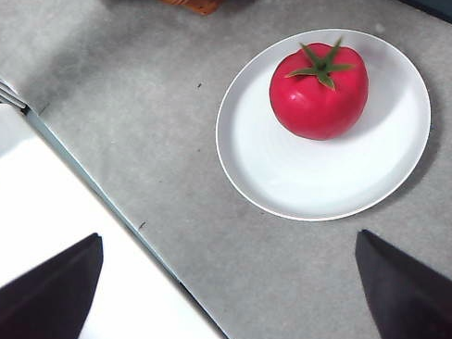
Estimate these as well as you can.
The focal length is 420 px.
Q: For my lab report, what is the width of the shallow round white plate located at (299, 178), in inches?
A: 7.3 in
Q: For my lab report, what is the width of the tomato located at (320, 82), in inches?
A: 3.0 in
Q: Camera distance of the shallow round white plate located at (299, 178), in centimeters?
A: 36.6 cm
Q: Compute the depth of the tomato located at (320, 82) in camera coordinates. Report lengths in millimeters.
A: 318 mm
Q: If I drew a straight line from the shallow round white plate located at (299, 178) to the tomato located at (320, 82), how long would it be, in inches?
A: 3.6 in
